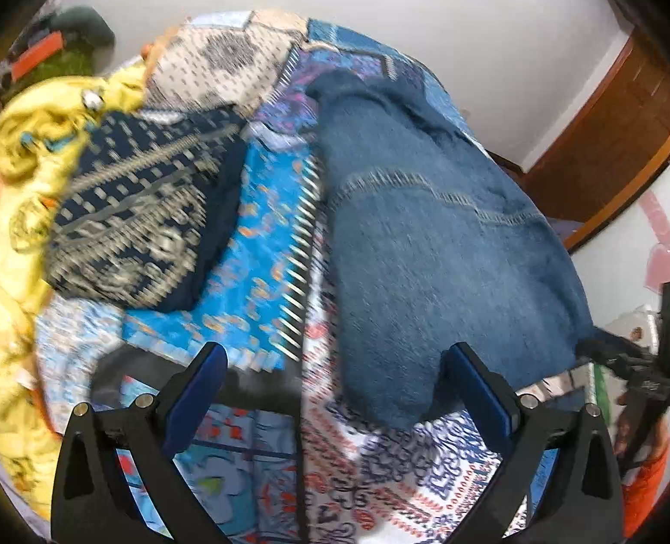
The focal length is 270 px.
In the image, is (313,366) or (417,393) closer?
(417,393)

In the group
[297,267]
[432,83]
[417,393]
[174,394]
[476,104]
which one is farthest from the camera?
[476,104]

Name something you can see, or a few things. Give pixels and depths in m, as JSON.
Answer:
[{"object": "patterned bedspread", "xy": [259, 251], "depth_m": 0.206}]

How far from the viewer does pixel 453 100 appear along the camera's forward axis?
1.261 m

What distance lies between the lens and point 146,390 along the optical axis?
0.154 metres

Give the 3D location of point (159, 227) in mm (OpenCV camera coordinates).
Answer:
(-154, -38, 194)

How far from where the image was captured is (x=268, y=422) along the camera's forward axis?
0.471 ft

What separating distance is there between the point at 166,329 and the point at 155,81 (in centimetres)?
37.5

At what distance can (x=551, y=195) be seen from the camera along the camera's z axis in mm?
1436

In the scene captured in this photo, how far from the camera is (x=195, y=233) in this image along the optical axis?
202 millimetres

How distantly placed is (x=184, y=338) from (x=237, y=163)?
0.583ft

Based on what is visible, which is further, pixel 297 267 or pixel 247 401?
pixel 297 267

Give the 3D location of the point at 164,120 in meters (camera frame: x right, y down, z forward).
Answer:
(-0.244, -0.216, 0.274)

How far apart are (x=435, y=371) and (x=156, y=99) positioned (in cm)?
47.3

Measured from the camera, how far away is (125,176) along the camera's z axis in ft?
0.629

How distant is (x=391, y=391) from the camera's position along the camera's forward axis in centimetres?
11.4

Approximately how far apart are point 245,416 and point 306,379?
0.156 feet

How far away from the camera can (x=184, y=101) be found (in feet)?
0.972
